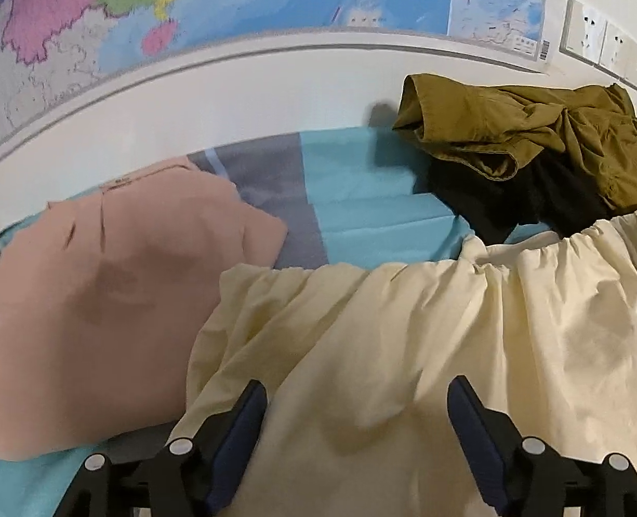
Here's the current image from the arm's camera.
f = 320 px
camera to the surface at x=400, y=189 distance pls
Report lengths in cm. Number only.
32.6
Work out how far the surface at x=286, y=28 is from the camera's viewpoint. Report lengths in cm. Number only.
23.5
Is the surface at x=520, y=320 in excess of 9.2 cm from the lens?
yes
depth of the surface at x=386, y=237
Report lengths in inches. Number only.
10.2
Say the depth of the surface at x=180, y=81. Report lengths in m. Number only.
0.247
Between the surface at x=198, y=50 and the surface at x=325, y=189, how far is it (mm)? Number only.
192
